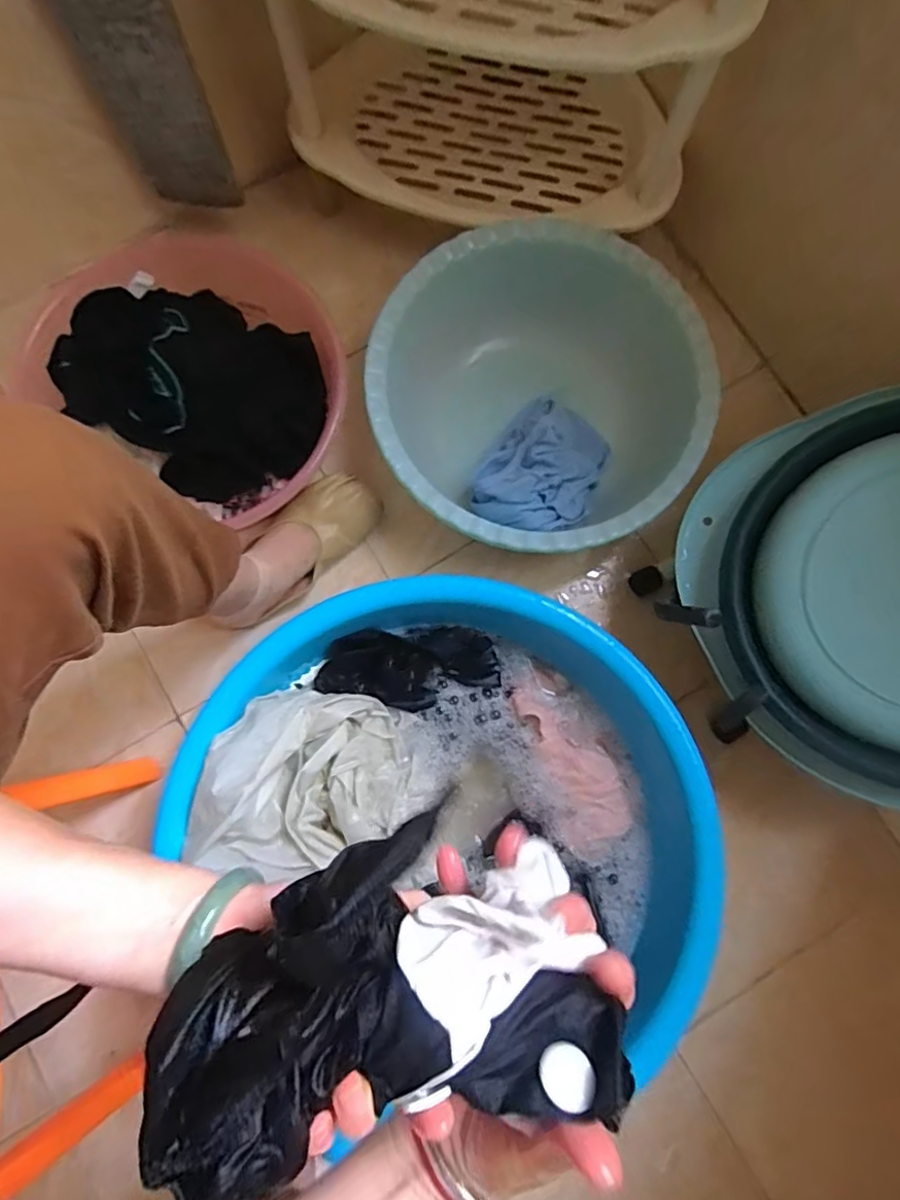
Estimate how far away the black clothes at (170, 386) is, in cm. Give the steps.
Edge pixels: (57, 337), (315, 448)
Physical size ≈ 29.8 cm
Size in pixels = √((315 − 57)² + (448 − 337)²) = 281 px
Focal length ≈ 590 px
Depth = focal length × physical size ÷ size in pixels = 590 × 29.8 ÷ 281 = 62.6 cm
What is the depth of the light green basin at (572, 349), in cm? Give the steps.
Edge pixels: (363, 387), (720, 387)
Physical size ≈ 42.4 cm
Size in pixels = 720 − 363 = 357 px
Depth = focal length × physical size ÷ size in pixels = 590 × 42.4 ÷ 357 = 70.1 cm
